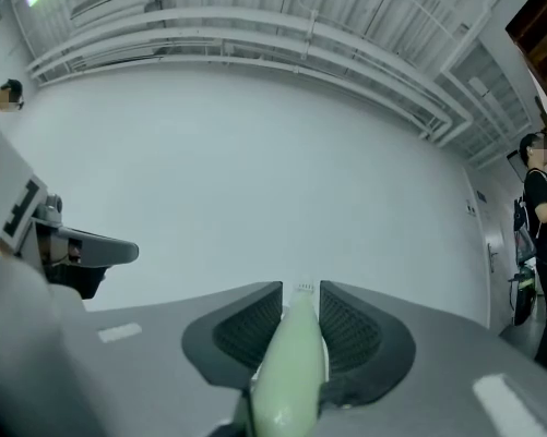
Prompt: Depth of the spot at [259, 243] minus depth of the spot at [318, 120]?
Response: -28.7 cm

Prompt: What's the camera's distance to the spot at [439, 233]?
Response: 83.8 cm

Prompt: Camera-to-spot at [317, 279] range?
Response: 69.0 cm

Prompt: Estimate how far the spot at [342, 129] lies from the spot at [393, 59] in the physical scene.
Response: 68.3 cm

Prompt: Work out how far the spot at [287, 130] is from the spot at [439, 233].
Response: 131.7 cm

